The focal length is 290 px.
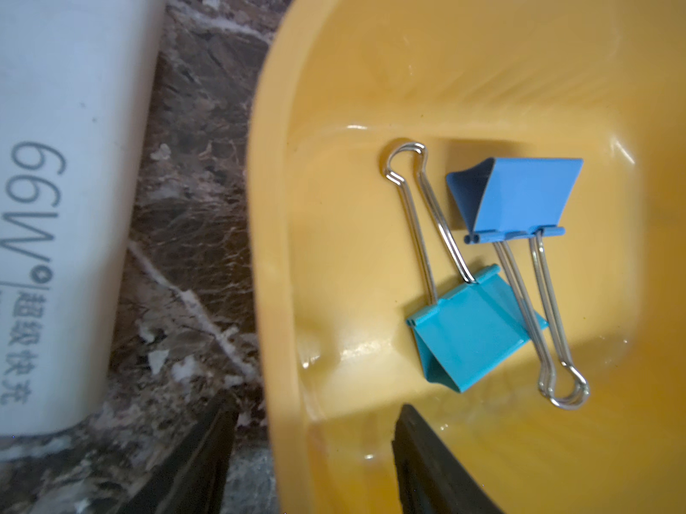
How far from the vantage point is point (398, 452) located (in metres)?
0.093

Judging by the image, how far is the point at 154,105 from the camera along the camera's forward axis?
0.299 ft

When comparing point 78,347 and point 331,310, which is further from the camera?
point 331,310

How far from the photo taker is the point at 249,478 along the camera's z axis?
11.1cm

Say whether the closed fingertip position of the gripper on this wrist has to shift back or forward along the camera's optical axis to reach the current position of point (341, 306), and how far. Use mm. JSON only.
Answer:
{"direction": "forward", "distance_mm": 24}

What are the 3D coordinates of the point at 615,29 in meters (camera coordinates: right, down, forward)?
(0.086, -0.068, 0.101)

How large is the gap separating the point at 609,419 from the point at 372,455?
0.128 metres

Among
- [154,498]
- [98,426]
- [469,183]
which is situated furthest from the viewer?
[469,183]

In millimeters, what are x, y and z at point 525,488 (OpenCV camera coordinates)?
(78, 94, 134)

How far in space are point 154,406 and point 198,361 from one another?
0.020m

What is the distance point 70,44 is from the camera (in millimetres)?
62

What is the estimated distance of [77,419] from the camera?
69 millimetres

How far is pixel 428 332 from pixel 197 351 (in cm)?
9.4

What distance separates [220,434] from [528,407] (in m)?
0.156

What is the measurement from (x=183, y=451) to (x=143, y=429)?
4.1cm

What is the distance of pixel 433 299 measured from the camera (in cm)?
13.5

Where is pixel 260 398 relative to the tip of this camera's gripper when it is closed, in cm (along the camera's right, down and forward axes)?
(-2.3, 0.2, 1.6)

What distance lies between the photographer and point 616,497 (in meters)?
0.133

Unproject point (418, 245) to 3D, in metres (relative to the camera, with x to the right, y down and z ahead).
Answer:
(0.032, -0.005, 0.132)

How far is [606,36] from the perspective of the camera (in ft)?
0.340

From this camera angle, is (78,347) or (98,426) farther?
(98,426)

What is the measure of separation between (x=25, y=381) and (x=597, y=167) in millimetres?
256

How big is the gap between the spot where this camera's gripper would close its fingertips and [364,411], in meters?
0.039

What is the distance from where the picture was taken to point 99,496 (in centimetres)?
9.0

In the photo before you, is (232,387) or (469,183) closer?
(232,387)

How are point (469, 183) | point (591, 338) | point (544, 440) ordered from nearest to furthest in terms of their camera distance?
point (469, 183)
point (544, 440)
point (591, 338)

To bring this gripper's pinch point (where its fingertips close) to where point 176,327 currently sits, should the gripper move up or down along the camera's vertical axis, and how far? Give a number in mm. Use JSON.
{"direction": "up", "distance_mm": 26}
